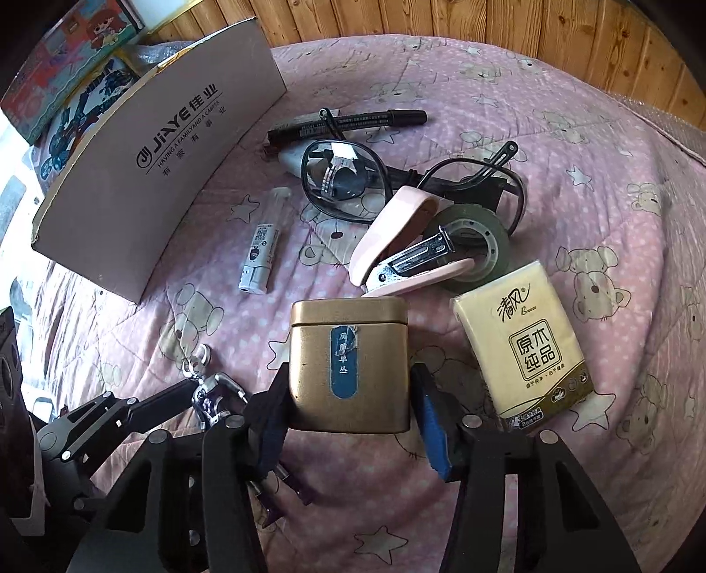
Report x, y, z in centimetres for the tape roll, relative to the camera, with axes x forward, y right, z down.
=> 12.0, 6.2, -3.8
